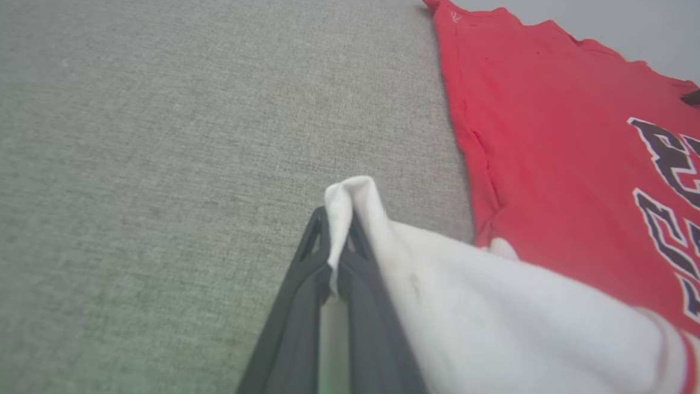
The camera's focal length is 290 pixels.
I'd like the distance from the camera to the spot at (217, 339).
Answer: 0.09m
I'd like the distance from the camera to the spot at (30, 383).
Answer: 0.07m
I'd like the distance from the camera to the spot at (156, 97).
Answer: 0.13m
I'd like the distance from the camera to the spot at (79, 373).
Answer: 0.08m
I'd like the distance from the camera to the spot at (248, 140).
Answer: 0.13m
